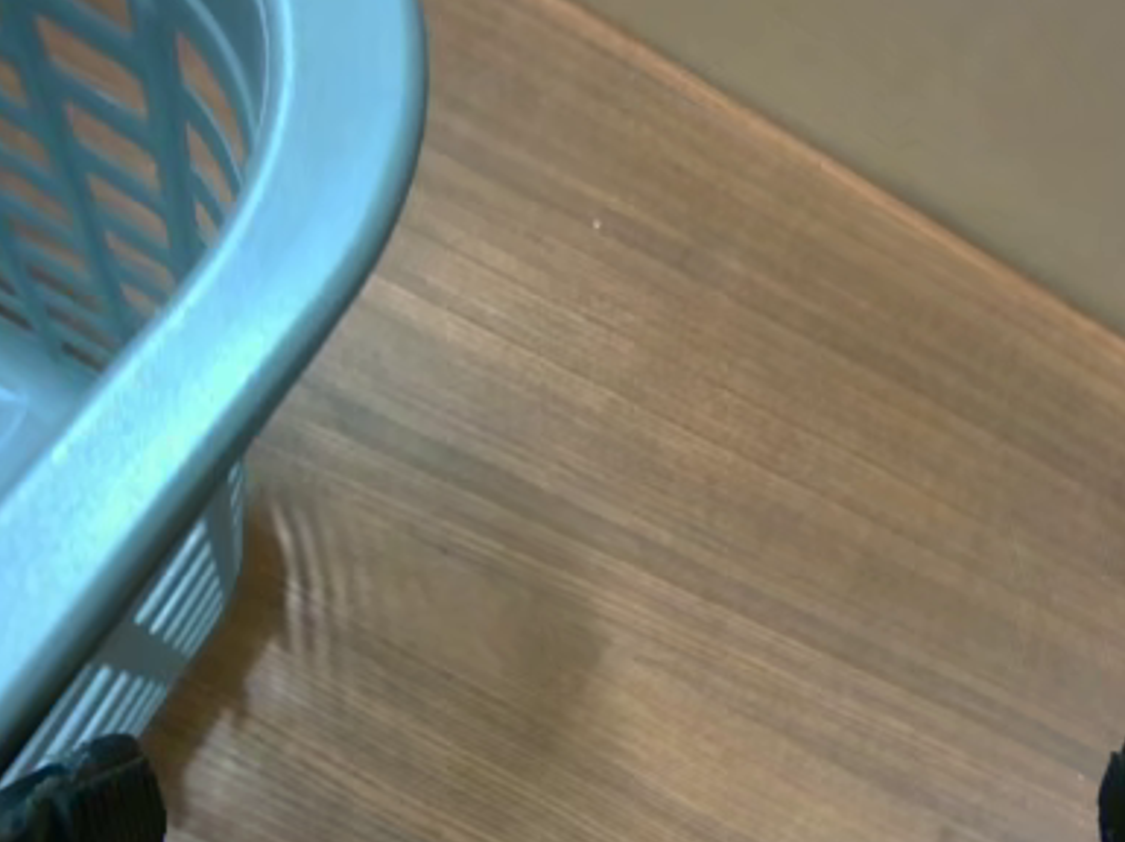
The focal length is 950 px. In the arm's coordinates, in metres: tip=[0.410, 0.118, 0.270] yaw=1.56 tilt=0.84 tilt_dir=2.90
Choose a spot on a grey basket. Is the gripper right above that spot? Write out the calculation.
Grey basket: pixel (59, 124)
Going straight down, the gripper lands at: (440, 794)
Error right in the picture ≈ -0.106 m
Error up in the picture ≈ 0.137 m
Picture right, in the arm's axes = (cos(yaw), sin(yaw)) = (cos(1.56), sin(1.56)) = (0.011, 1.000)
Picture up, in the arm's axes = (-sin(yaw), cos(yaw)) = (-1.000, 0.011)
Move = error right × picture right + error up × picture up = -0.106 × (0.011, 1.000) + 0.137 × (-1.000, 0.011) = (-0.138, -0.104) m
Target = tip + move = (0.410, 0.118) + (-0.138, -0.104) = (0.272, 0.014) m
Length of the move = √((-0.138)² + (-0.104)²) = 0.173 m
Lined up (within 0.02 m)? 0.173 ≥ 0.02, so no
